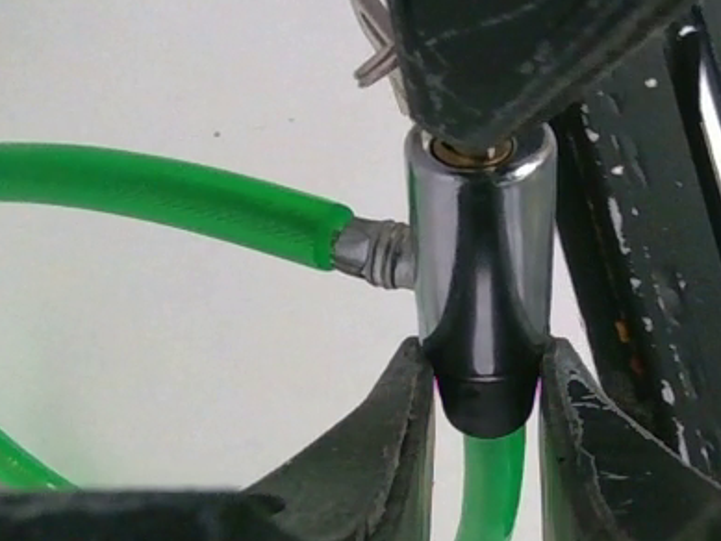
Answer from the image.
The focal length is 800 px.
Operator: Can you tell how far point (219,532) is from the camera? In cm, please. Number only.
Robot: 3.6
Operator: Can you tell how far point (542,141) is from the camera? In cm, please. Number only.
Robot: 10.5
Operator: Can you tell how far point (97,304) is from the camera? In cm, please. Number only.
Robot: 31.2
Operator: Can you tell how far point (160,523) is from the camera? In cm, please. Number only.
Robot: 3.6
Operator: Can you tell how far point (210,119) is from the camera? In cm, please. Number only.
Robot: 31.0
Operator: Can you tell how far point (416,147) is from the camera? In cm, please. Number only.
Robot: 10.8
